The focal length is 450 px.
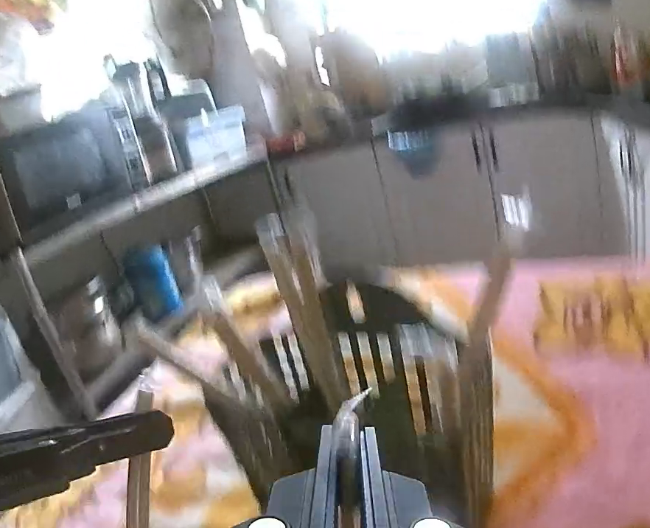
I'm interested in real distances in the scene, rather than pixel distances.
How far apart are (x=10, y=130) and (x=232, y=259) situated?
964mm

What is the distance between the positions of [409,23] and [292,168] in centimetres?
99.7

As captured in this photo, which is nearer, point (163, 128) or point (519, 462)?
point (519, 462)

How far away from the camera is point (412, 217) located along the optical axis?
1723 mm

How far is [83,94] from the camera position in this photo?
1.44 metres

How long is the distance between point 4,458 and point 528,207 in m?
1.69

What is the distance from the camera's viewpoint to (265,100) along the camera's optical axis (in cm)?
202.7

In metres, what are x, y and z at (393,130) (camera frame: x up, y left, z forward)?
(0.494, -0.246, 1.607)

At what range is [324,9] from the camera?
2.14m

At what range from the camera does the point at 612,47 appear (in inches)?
60.77

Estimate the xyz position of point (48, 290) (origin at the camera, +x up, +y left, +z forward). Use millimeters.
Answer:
(-53, 883, 1251)

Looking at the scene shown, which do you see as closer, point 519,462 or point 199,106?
point 519,462

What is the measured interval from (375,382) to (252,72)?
78.12 inches

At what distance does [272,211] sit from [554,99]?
1216mm

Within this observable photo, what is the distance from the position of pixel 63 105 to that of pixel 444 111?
4.533ft

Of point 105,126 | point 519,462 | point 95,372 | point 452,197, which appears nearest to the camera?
point 519,462

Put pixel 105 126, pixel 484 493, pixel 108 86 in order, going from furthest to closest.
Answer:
1. pixel 108 86
2. pixel 105 126
3. pixel 484 493

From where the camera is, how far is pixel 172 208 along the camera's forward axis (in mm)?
1839

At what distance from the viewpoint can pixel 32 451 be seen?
0.12m

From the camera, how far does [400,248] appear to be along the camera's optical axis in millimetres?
1789

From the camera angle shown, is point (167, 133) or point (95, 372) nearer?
point (95, 372)

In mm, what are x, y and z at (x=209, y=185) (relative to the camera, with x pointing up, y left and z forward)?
(360, 515, 1971)

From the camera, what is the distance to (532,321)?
1.506ft
